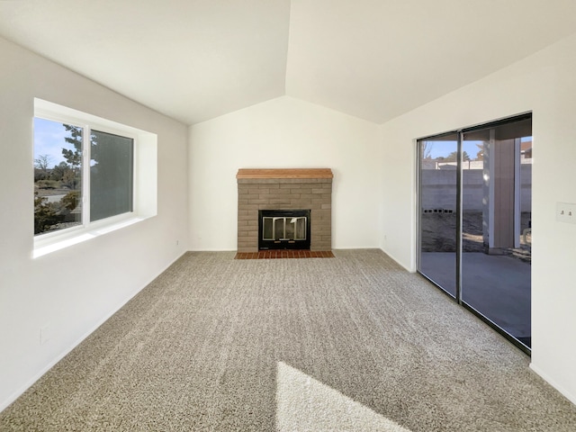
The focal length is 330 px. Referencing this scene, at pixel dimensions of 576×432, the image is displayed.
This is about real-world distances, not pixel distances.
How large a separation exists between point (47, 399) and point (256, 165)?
180 inches

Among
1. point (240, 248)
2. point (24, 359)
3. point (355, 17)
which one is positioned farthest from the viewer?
point (240, 248)

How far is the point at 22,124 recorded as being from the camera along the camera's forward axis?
81.3 inches

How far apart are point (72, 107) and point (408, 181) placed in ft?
13.3

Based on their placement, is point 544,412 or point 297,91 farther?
point 297,91

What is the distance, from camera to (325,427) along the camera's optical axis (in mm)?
1749

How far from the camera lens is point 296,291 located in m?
3.88

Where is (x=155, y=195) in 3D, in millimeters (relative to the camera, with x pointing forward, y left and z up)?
(4516, 1840, 281)

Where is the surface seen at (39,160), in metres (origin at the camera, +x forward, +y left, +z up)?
(2.61, 1.99, 0.44)

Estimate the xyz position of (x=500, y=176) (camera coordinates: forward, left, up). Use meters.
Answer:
(3.80, -2.48, 0.46)

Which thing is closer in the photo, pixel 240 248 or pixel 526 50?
pixel 526 50

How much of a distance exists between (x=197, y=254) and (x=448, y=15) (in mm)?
4894

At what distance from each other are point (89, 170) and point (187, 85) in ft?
4.59

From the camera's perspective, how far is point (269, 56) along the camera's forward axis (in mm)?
3611

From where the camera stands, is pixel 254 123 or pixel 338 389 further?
pixel 254 123

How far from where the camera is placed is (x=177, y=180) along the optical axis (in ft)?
17.7

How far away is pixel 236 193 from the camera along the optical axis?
595cm

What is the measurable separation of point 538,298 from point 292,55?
3.30 metres

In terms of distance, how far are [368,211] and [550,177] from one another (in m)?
3.97

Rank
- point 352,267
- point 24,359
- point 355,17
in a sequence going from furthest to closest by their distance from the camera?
point 352,267 → point 355,17 → point 24,359

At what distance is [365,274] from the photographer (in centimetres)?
454

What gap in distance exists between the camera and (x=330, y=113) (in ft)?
19.5

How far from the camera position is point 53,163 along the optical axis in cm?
277
